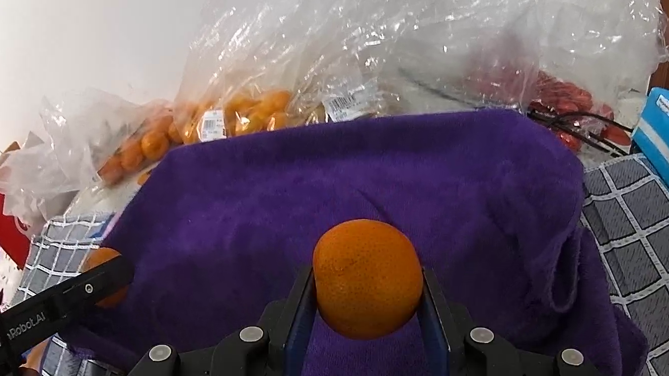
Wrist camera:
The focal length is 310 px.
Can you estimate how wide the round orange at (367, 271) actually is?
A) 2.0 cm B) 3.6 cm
B
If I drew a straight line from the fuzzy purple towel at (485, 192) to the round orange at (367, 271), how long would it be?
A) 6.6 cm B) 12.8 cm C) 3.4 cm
B
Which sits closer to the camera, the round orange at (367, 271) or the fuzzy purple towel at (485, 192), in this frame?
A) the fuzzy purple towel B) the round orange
B
